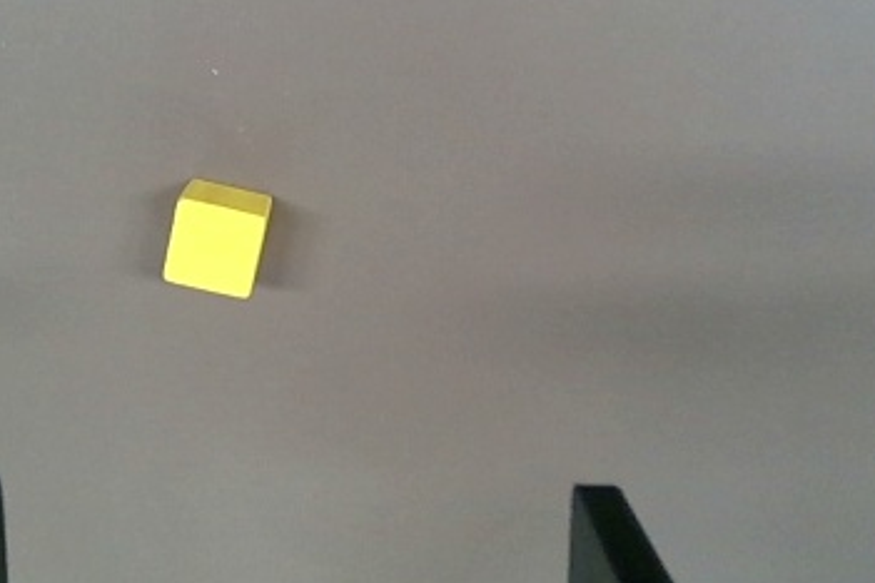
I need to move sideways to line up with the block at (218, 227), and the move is 2.5 inches to the left.
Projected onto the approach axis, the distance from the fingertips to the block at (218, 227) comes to 14.5 inches.
